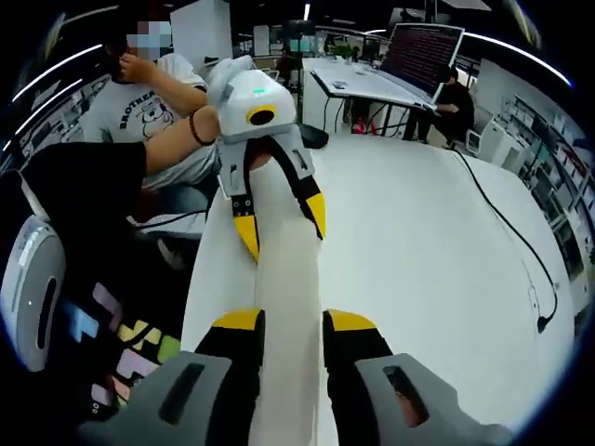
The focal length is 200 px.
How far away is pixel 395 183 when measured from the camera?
0.30m

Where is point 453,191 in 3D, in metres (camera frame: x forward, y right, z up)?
(0.298, 0.319, 0.063)

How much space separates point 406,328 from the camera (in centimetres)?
15.9

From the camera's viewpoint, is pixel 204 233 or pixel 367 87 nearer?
pixel 204 233

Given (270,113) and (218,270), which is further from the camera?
(218,270)

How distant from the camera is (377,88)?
1.107ft

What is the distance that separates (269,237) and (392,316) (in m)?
0.15

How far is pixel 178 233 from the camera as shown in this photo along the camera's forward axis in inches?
13.10

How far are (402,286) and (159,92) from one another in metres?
0.63

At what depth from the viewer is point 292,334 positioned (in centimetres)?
12.7

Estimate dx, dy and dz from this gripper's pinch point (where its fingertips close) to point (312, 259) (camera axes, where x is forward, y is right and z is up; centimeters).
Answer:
(5.2, 0.5, 2.1)

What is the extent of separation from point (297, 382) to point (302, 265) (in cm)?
10.0

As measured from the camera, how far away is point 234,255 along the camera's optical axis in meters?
0.21

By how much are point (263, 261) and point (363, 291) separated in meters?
0.11

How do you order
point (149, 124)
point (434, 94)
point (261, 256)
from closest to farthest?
point (261, 256), point (434, 94), point (149, 124)

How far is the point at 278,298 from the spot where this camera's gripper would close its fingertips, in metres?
0.03

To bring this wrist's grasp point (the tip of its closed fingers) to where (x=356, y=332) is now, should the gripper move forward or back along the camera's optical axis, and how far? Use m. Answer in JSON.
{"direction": "back", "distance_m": 0.051}

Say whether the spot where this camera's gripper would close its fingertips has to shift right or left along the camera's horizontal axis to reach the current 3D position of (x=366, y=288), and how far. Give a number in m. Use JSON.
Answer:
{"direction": "right", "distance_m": 0.065}

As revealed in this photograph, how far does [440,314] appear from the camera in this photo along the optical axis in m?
0.16

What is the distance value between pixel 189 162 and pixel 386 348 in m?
0.62

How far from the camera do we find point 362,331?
7.7cm

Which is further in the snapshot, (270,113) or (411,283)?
(411,283)

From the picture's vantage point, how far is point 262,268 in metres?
0.17

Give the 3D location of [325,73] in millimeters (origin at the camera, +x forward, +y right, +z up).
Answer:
(424, 85, 414)

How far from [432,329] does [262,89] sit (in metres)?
0.29

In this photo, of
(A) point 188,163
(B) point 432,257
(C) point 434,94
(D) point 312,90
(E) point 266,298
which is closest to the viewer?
(E) point 266,298

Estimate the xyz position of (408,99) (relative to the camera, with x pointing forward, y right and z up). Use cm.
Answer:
(30.4, 24.1, 26.2)
